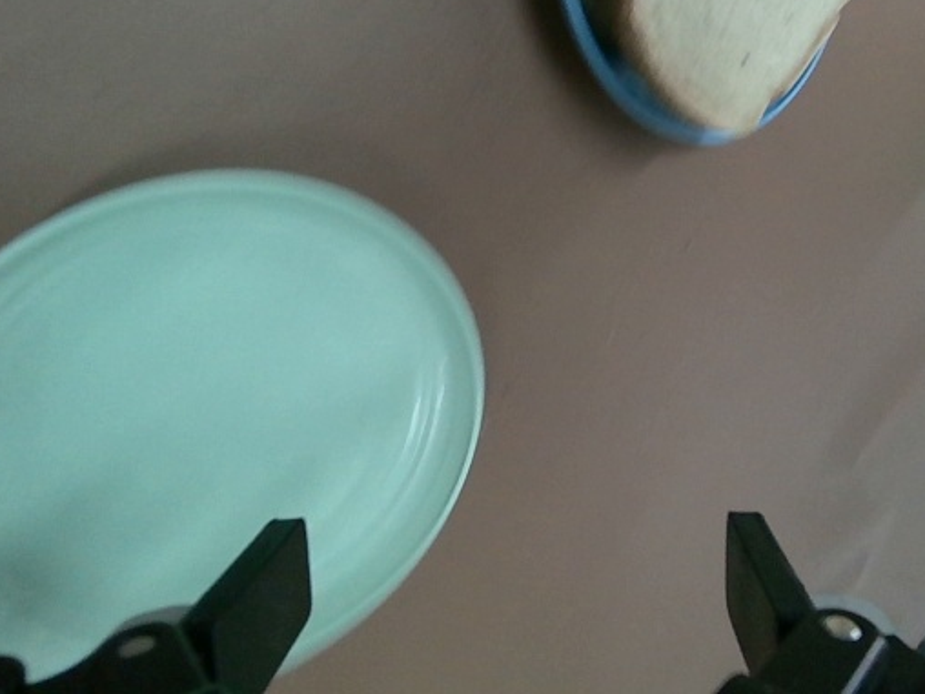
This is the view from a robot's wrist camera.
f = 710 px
<question>Sideways adjustment for the mint-green plate located at <223, 352>?</question>
<answer>left: 120 millimetres</answer>
<question>How far forward is the mint-green plate located at <223, 352>, measured from the fingertips along where the gripper points?</question>
<answer>104 millimetres</answer>
<question>How far is the mint-green plate located at <223, 352> from the tool's pointing line, up or down, in the wrist camera image?</question>
<answer>up: 20 millimetres</answer>
